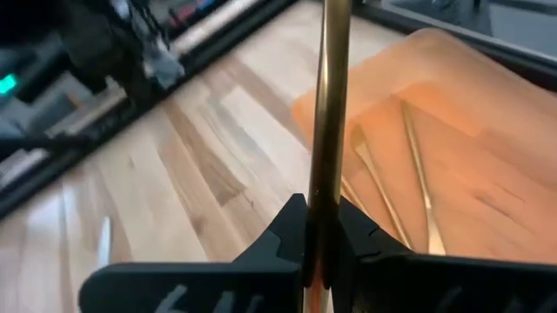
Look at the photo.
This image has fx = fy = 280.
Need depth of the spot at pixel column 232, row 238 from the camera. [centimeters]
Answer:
The camera is 33.2 centimeters from the spot at pixel column 232, row 238.
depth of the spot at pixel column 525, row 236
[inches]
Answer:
It's 9.3 inches away.
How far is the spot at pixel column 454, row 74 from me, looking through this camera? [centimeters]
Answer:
Around 33.6 centimeters.
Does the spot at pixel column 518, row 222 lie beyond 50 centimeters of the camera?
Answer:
No
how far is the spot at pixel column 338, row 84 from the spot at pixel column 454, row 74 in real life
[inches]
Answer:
Best guess: 13.2 inches.
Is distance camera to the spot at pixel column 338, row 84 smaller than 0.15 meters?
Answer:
Yes
